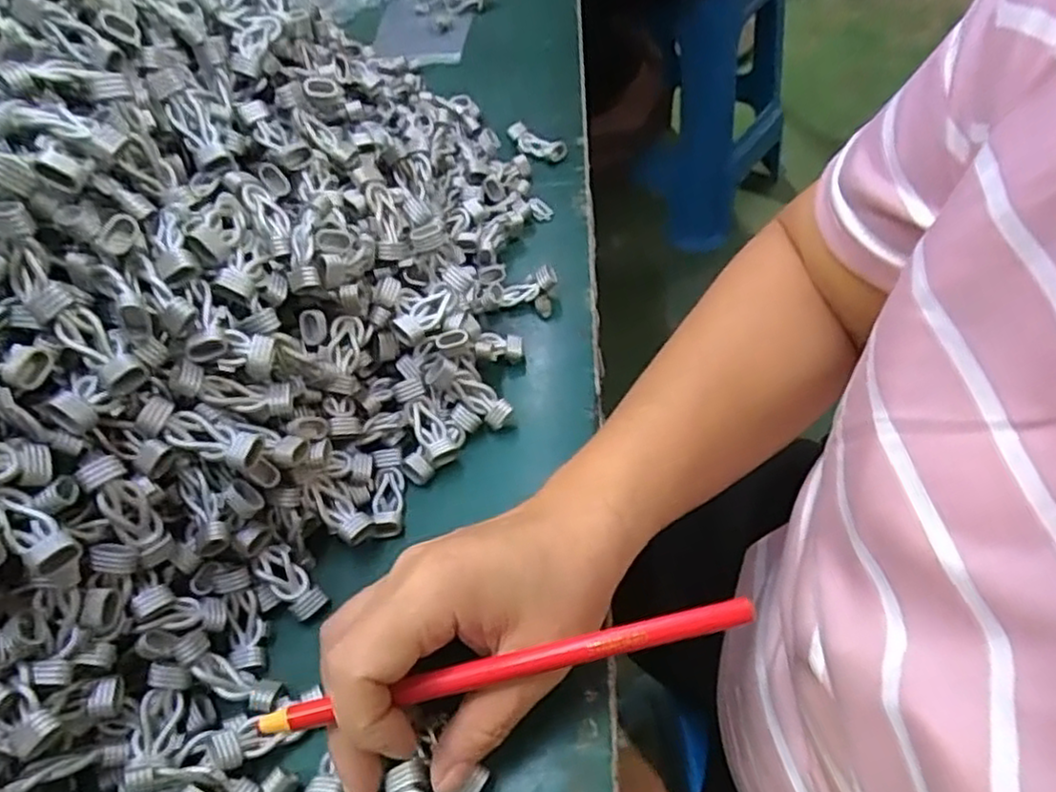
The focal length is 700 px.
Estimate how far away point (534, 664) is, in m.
0.233
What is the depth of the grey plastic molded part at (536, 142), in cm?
48.0
